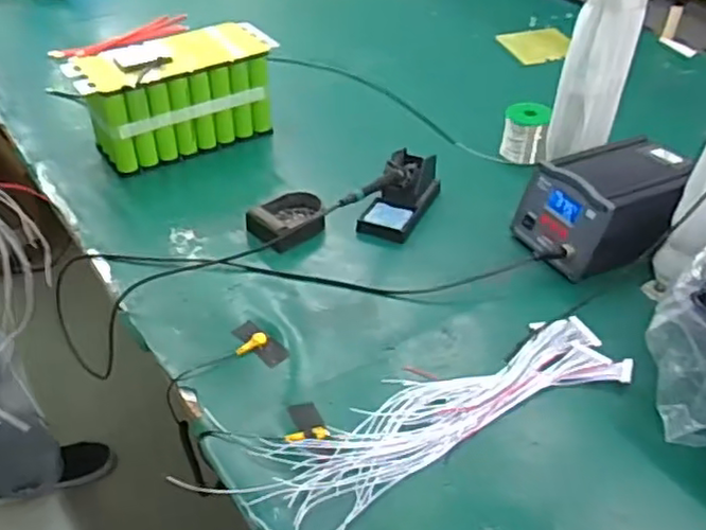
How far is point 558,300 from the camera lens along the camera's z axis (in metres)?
0.810

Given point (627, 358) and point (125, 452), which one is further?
point (125, 452)

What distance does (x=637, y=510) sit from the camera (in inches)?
24.52

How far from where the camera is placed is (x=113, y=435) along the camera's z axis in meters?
1.380

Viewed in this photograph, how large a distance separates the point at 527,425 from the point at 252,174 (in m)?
0.589

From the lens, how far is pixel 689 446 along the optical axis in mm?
676

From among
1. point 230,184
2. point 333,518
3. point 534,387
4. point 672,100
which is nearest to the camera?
point 333,518

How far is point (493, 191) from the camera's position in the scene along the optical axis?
98.6 cm

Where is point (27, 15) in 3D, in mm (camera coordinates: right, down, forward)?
(-765, -579, 1600)

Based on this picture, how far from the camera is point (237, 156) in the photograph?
1.120 m

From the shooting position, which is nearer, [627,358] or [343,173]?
[627,358]

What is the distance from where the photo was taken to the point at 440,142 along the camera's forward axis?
1056 millimetres

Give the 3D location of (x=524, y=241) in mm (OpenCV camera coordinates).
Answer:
(213, -27, 904)

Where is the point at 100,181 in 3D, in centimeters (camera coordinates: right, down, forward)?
(-38.5, -12.4, 102.5)

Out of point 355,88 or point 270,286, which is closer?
point 270,286

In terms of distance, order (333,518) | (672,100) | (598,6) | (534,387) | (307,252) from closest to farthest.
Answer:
(333,518), (534,387), (598,6), (307,252), (672,100)

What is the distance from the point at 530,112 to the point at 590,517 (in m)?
0.612

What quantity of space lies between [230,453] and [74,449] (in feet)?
2.903

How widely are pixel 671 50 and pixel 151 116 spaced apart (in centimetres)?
94.4

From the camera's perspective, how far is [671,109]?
1.321 metres

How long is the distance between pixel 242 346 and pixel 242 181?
1.233ft

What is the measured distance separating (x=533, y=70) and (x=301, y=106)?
0.429 meters

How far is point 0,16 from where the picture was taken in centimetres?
159.5
